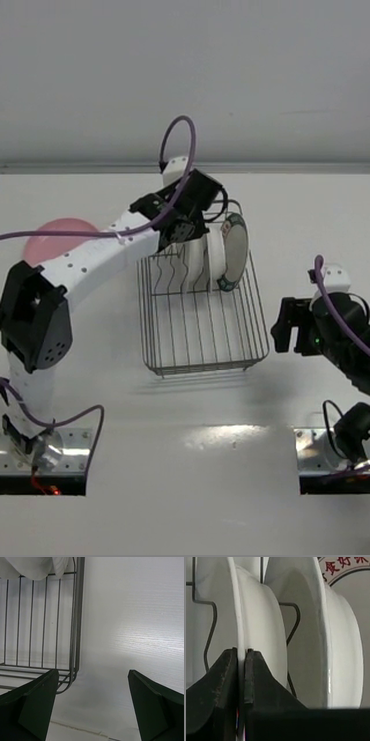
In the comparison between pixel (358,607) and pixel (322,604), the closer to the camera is pixel (322,604).
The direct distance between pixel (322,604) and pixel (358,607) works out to 9.7cm.
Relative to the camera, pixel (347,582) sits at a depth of 26.0cm.
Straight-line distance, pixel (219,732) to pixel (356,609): 19.8cm.
